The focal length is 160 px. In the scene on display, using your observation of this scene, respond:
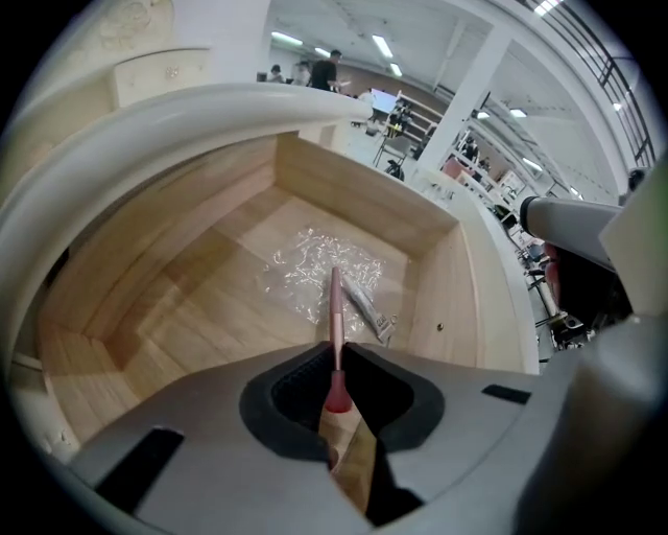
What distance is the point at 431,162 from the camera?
1.496 m

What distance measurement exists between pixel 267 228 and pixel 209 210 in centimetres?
7.1

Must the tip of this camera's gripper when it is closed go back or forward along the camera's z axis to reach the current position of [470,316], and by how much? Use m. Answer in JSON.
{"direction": "back", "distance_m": 0.021}

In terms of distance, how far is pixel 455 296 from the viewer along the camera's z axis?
0.113 m

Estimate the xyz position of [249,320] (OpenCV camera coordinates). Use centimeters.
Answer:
(-7.2, 4.6, 11.9)

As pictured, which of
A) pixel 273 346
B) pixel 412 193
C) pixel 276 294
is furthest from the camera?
pixel 412 193

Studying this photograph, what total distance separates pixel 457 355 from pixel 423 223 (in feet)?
0.484

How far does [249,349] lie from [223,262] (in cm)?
8.6

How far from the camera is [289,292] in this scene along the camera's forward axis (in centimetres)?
14.1

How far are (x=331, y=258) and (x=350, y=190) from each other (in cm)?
9.1

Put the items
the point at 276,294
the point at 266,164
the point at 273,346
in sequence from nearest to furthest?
1. the point at 273,346
2. the point at 276,294
3. the point at 266,164

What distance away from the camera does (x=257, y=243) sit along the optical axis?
15.8cm

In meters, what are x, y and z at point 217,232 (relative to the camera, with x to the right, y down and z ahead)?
(-0.131, -0.038, 0.150)

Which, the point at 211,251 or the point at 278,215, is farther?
the point at 278,215

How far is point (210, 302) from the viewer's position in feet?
0.378

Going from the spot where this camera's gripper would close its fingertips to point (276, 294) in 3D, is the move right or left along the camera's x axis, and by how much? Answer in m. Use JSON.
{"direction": "left", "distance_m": 0.062}

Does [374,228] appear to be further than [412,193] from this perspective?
Yes

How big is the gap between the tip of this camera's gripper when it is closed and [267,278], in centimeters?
8.9

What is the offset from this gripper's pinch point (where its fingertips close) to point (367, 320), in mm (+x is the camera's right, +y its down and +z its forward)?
(24, -1, 36)

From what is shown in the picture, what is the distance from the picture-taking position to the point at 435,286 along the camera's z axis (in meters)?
0.148

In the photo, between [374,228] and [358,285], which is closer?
[358,285]

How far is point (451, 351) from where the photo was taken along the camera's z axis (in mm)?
89

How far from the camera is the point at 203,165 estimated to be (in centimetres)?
10.9

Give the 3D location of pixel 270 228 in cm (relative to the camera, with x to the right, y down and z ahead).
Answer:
(-7.5, -4.4, 17.3)

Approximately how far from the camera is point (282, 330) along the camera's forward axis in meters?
0.122

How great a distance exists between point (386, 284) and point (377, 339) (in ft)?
0.202

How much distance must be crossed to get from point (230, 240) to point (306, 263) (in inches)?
3.44
